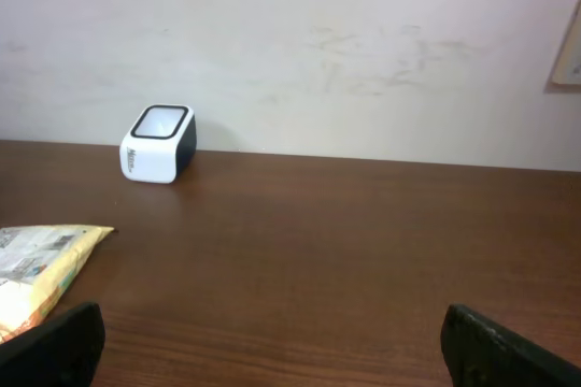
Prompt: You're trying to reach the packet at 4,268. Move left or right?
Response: left

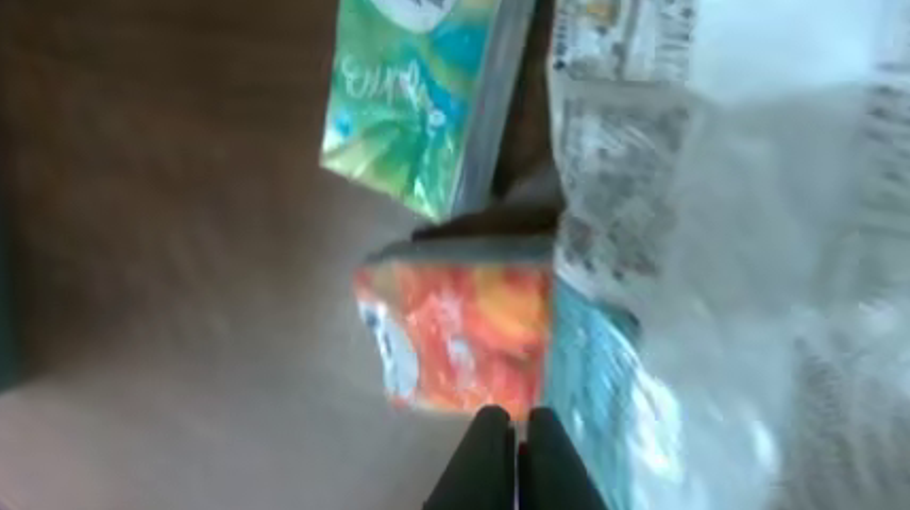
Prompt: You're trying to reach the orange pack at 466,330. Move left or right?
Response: left

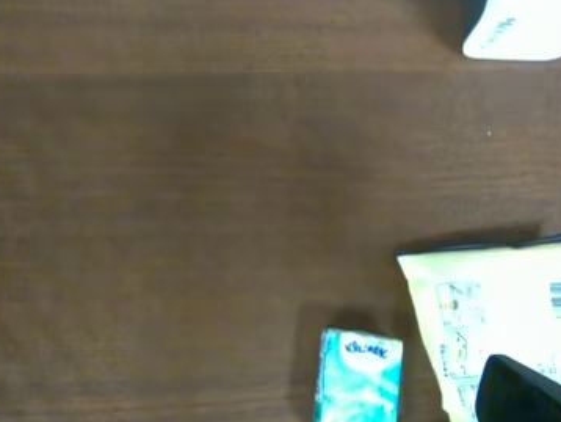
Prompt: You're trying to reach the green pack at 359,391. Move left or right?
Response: right

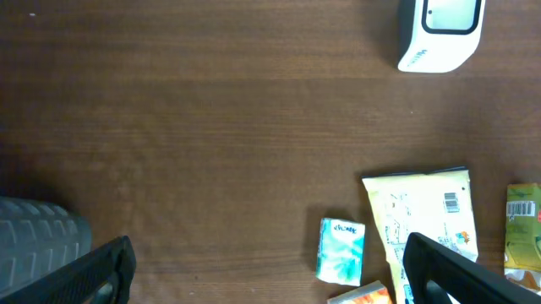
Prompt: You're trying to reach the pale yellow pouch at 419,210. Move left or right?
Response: right

